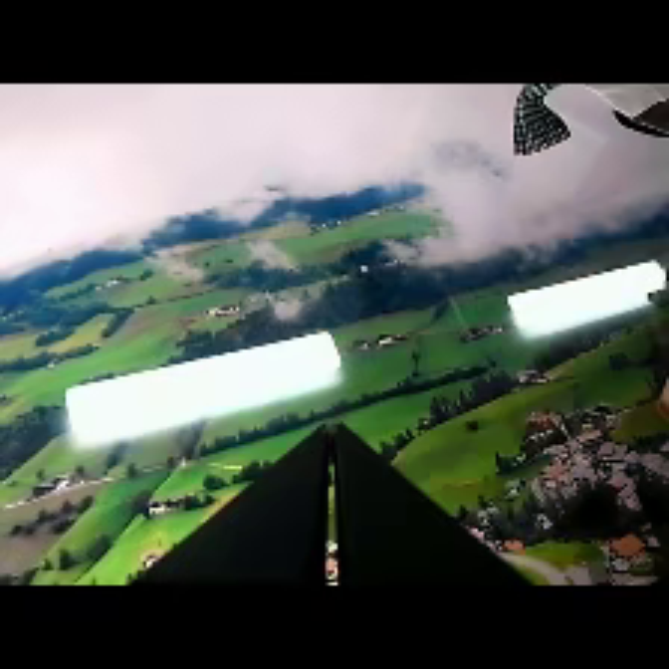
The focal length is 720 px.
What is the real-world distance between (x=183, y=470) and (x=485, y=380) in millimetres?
333

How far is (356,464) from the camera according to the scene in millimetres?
153

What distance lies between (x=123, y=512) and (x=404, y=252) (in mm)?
411

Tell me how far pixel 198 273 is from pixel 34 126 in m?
0.217

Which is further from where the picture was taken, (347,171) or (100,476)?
(347,171)

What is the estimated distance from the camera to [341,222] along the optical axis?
2.580 feet

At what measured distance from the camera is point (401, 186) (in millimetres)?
838

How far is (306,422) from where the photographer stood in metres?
0.669

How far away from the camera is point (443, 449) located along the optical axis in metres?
0.704

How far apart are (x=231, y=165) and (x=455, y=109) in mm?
332

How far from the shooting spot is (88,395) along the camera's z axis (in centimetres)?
61.6

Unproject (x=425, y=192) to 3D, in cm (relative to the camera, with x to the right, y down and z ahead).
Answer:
(13.3, -18.1, 84.6)

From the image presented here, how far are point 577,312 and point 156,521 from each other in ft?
1.777

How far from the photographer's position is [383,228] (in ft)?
2.631

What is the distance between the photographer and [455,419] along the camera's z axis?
2.374ft

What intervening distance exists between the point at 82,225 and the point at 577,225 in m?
0.603

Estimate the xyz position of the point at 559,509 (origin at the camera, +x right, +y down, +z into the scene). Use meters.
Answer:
(0.245, 0.162, 0.710)

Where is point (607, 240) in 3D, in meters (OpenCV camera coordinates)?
(0.378, -0.135, 0.918)

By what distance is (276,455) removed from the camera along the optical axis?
0.645m
